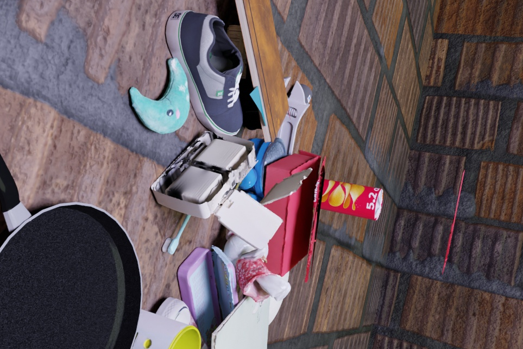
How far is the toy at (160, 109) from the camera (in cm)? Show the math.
Endpoints: (135, 113), (186, 75)
Actual size ≈ 8.4 cm
Size in pixels = √((186 - 135)² + (113 - 75)²) = 64 px
Focal length ≈ 500 px
Distance from the camera = focal length × actual size / size in pixels = 500 × 8.4 / 64 = 65.6 cm
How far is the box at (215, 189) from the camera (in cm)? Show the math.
Endpoints: (151, 185), (282, 221)
Actual size ≈ 19.1 cm
Size in pixels = √((282 - 151)² + (221 - 185)²) = 136 px
Distance from the camera = focal length × actual size / size in pixels = 500 × 19.1 / 136 = 70.2 cm
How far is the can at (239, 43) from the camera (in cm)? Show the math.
Endpoints: (232, 24), (245, 78)
Actual size ≈ 8.9 cm
Size in pixels = √((245 - 232)² + (78 - 24)²) = 56 px
Distance from the camera = focal length × actual size / size in pixels = 500 × 8.9 / 56 = 79.5 cm
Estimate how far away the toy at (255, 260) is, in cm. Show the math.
Endpoints: (230, 228), (270, 296)
Actual size ≈ 13.5 cm
Size in pixels = √((270 - 230)² + (296 - 228)²) = 79 px
Distance from the camera = focal length × actual size / size in pixels = 500 × 13.5 / 79 = 85.4 cm
